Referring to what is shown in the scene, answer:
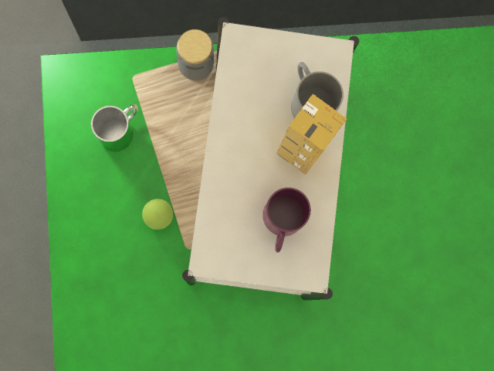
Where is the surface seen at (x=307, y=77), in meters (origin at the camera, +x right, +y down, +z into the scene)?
(0.115, -0.203, 1.345)

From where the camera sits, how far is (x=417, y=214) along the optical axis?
67.26 inches

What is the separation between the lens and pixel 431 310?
5.487ft

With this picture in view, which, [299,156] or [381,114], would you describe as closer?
[299,156]

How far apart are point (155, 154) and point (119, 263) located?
27.0cm

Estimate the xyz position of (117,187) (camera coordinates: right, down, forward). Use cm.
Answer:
(-30.5, 0.5, 167.9)

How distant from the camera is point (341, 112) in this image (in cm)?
142.1

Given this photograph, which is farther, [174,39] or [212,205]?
[174,39]

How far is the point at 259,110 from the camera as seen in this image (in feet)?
4.632

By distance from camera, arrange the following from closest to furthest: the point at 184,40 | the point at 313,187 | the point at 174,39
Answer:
the point at 313,187
the point at 184,40
the point at 174,39

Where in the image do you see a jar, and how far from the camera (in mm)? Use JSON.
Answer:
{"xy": [195, 54], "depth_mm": 1608}

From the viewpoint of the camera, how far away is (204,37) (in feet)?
5.300

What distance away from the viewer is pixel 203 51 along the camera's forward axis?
1.610 meters

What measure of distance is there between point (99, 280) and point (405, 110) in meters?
0.841

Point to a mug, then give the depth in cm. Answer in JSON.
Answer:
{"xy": [285, 213], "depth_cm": 137.7}

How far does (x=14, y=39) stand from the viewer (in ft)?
8.079

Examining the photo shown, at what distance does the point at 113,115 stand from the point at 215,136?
377mm

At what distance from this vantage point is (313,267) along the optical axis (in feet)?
4.484

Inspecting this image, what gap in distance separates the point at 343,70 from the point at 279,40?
143mm
